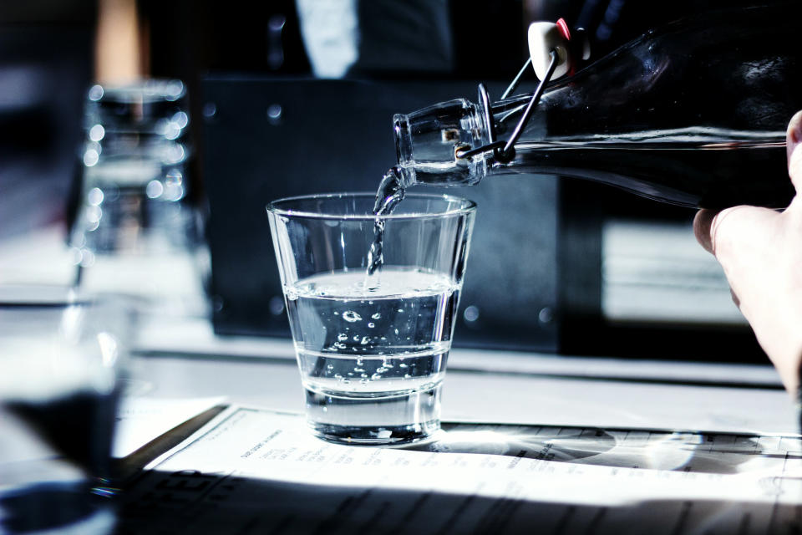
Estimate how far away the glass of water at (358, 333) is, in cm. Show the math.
Edges: (371, 192), (371, 444)
Real size ≈ 9.9 cm
Apparent size = 444 − 192 = 252 px
Focal length ≈ 1850 px
Depth = focal length × real size ÷ apparent size = 1850 × 9.9 ÷ 252 = 72.7 cm
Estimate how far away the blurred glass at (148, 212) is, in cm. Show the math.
Edges: (146, 79), (146, 305)
Real size ≈ 17.8 cm
Apparent size = 305 − 79 = 226 px
Depth = focal length × real size ÷ apparent size = 1850 × 17.8 ÷ 226 = 145.7 cm
